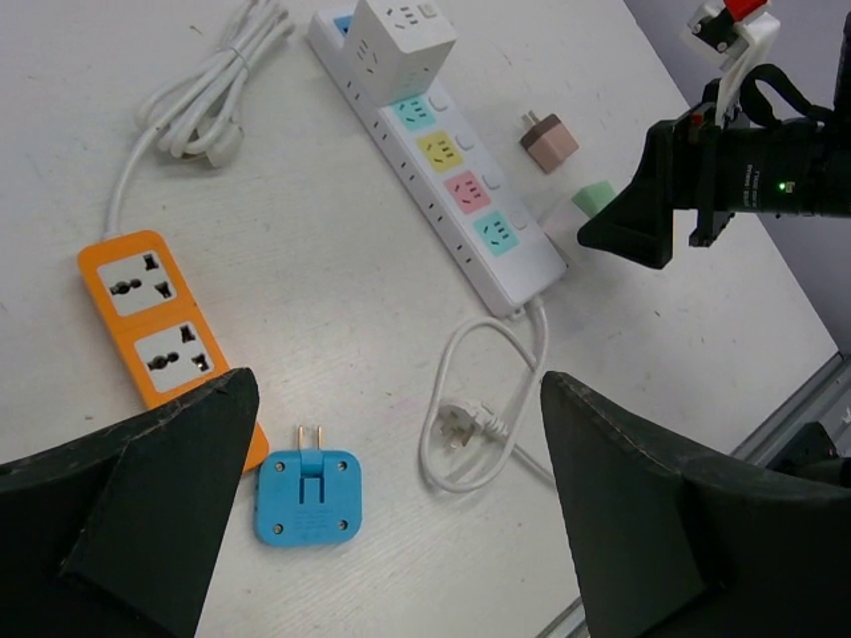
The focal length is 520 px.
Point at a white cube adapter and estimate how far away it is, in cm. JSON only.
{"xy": [396, 40], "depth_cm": 37.4}
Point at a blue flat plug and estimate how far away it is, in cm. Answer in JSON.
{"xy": [309, 496], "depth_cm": 32.0}
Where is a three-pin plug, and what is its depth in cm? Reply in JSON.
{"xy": [466, 428], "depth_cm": 37.8}
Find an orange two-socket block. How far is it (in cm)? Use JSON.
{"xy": [161, 326], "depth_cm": 30.2}
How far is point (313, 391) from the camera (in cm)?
35.8
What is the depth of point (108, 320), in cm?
29.2
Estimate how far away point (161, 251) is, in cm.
31.6
